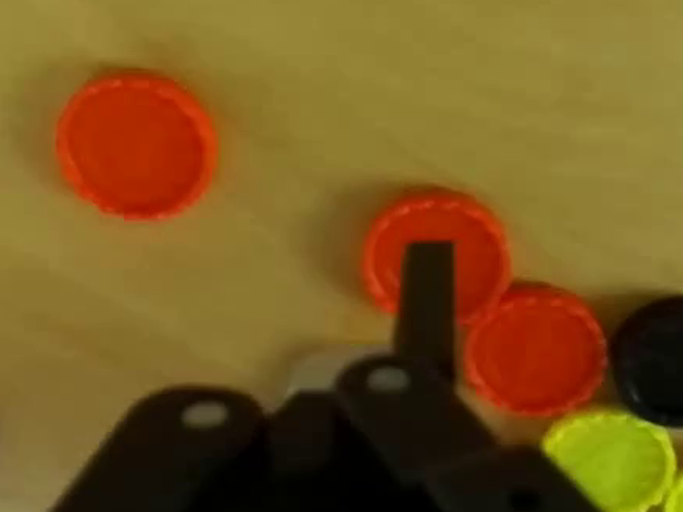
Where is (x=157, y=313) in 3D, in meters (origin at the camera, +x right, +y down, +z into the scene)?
(-0.040, 0.012, 0.265)

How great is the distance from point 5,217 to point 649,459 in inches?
6.06

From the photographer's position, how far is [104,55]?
235 mm

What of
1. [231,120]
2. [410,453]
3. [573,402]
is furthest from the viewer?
[573,402]

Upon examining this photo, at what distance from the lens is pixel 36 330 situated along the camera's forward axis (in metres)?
0.270

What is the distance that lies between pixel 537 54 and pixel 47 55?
0.322ft

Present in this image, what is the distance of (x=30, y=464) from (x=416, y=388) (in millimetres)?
191

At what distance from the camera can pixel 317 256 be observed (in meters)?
0.253

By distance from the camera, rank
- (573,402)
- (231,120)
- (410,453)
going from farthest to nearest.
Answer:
(573,402)
(231,120)
(410,453)

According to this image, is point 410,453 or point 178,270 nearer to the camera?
point 410,453

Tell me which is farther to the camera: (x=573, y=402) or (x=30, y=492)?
(x=30, y=492)

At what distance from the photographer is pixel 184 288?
26.1 cm

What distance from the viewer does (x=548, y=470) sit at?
0.100 meters

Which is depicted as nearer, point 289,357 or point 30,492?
point 289,357

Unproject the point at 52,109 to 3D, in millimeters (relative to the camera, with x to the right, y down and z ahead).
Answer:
(-59, -30, 242)

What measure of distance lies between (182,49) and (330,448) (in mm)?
130

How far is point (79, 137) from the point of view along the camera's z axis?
9.40 inches

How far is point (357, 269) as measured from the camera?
0.830 ft

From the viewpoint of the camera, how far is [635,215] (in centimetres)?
23.9

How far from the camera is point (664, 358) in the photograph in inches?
9.84

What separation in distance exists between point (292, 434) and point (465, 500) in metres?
0.032

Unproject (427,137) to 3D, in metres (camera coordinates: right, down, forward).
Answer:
(0.018, -0.024, 0.235)

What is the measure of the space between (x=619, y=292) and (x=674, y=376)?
0.023m
